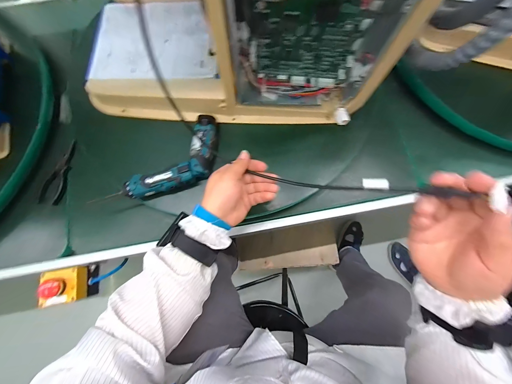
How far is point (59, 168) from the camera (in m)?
0.49
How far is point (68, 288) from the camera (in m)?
0.45
